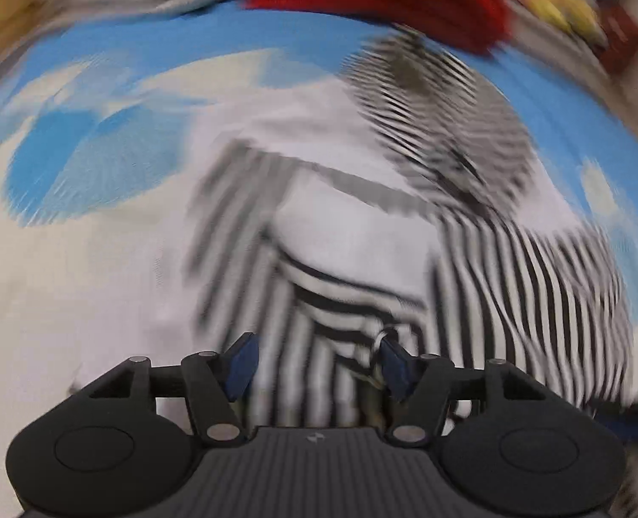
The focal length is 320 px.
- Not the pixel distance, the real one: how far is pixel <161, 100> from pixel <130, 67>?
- Just about 13.7 centimeters.
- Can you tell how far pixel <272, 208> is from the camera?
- I'd say 21.8 centimeters.
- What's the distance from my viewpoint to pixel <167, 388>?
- Estimated at 8.2 centimeters.
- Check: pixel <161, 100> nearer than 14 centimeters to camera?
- No
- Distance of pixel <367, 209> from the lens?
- Roughly 22.8 centimeters.
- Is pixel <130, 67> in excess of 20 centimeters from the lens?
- Yes
